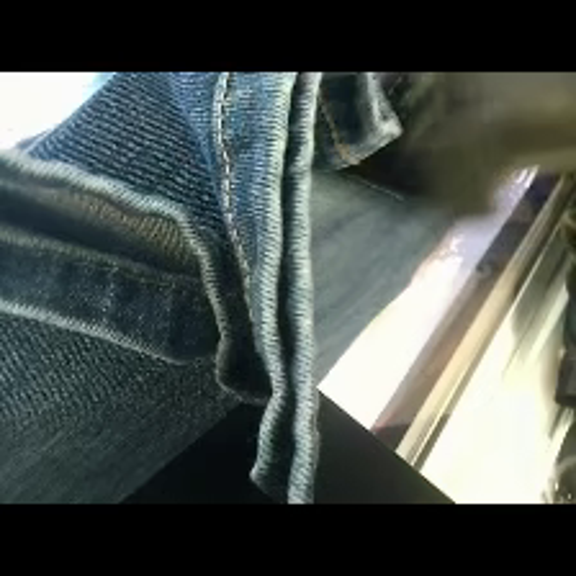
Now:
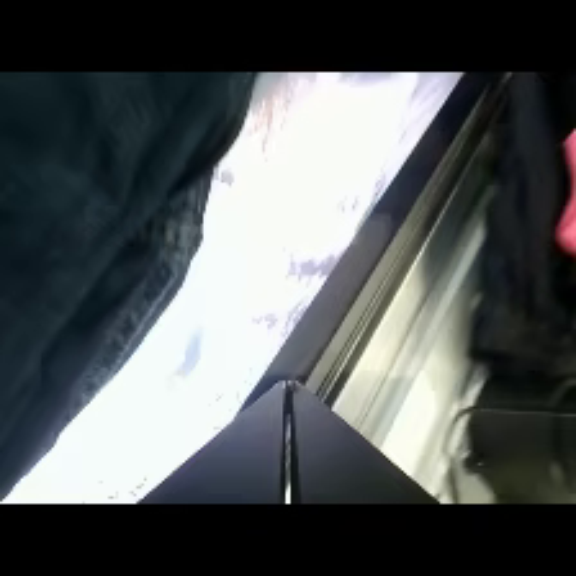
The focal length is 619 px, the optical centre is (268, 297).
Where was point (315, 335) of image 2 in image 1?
[423, 380]
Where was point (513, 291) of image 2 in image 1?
out of view
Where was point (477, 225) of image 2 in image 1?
[559, 290]
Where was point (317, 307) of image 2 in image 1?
[425, 357]
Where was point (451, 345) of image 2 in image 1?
[540, 391]
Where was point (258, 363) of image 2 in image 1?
[380, 401]
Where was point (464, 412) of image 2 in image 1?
[554, 450]
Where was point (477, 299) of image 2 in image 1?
[562, 351]
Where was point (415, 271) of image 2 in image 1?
[506, 327]
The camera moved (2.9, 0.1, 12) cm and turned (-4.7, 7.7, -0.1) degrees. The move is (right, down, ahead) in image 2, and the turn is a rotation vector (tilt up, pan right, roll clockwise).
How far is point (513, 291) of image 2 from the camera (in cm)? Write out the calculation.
In image 1: out of view, so can't triangulate
Estimated depth ≈ 51.7 cm
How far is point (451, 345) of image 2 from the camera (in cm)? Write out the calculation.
In image 1: (540, 391)
Lens distortion: small
With the camera's turn undone = (540, 391) rotated by (4.7, -7.7, 0.1) degrees = (444, 337)
Disparity in y = 337 − 345 = -8 px, too small to triangulate
Estimated depth ≈ 52.0 cm
